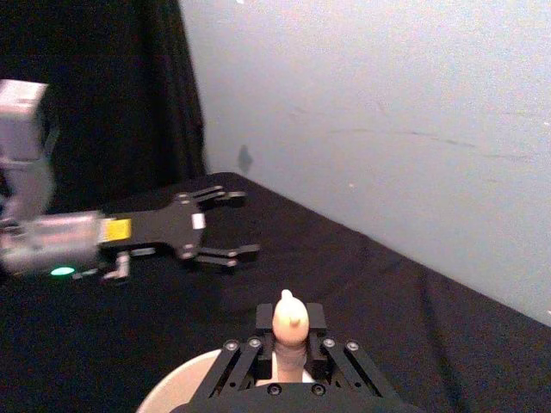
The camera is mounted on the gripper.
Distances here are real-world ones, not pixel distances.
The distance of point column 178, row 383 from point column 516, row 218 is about 37 cm.
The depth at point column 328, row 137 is 56 cm.
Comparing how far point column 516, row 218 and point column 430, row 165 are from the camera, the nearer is point column 516, row 218.
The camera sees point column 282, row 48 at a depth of 58 cm.
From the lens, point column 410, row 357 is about 33 cm away.
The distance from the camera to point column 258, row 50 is 63 cm.
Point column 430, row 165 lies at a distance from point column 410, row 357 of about 23 cm.
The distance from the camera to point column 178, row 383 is 26 cm.
